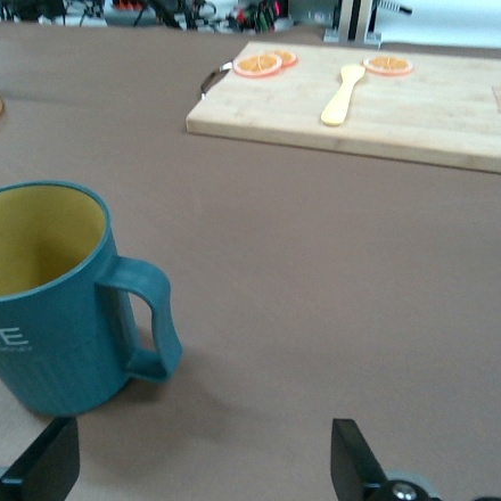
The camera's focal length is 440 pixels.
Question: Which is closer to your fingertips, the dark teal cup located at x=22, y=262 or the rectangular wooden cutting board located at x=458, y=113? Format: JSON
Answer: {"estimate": "dark teal cup"}

